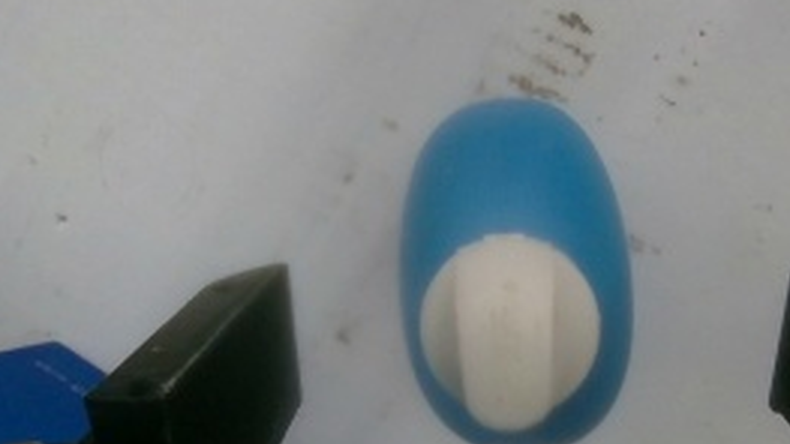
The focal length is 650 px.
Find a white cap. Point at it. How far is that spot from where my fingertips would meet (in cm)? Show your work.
Where the fingertips would meet: at (531, 319), depth ≈ 11.2 cm
White cap: at (509, 325), depth ≈ 10.9 cm
Ahead = object depth - fingertip depth = 10.9 - 11.2 = -0.3 cm
Right of the fingertips ≈ -0.4 cm
Down from the fingertips ≈ 0.1 cm
Total distance = √(ahead² + right² + down²) = √((-0.3)² + (-0.4)² + 0.1²) = 0.5 cm
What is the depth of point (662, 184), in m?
0.292
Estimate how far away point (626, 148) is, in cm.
29.2
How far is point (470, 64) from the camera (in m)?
0.296
